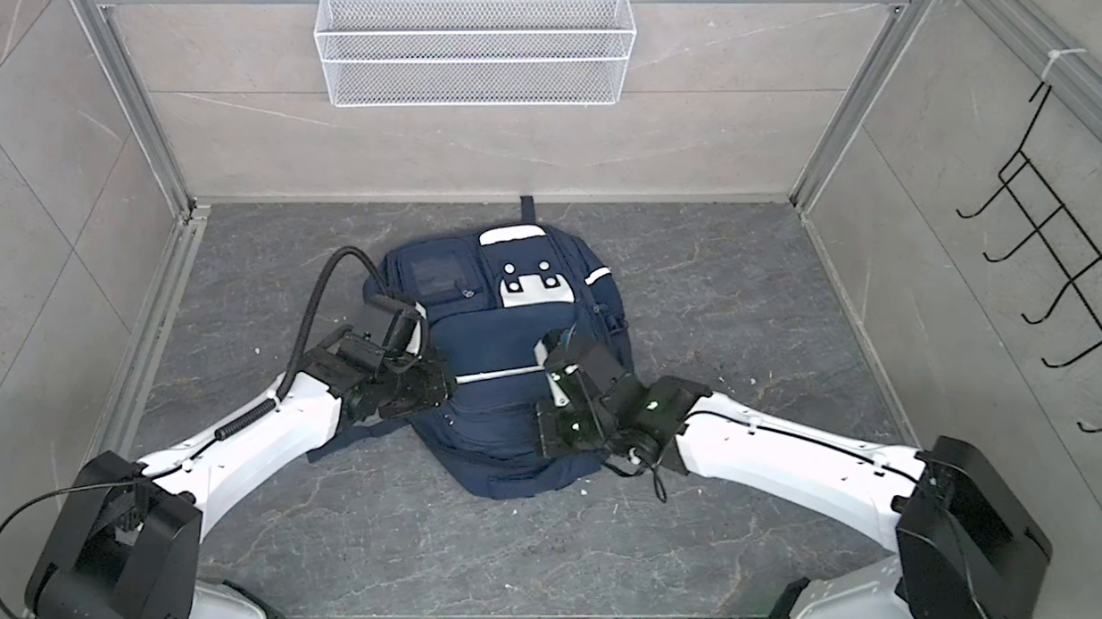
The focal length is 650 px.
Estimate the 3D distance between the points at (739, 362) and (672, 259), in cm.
22.0
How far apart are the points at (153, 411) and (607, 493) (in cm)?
66.5
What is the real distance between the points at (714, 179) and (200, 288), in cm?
96.2
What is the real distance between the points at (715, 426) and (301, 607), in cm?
55.3
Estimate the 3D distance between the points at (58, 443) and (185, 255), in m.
0.390
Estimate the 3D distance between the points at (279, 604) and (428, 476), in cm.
23.7
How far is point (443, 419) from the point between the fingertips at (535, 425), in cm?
12.2
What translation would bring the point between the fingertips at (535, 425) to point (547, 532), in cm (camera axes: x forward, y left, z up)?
-0.7, -1.4, -13.7
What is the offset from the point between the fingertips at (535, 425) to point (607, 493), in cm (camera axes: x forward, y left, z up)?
2.3, -9.9, -9.8
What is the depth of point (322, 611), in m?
0.794
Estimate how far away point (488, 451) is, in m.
0.854
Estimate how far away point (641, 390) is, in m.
0.669
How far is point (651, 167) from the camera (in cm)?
122.1
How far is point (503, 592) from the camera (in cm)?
80.4
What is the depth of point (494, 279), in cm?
100.7
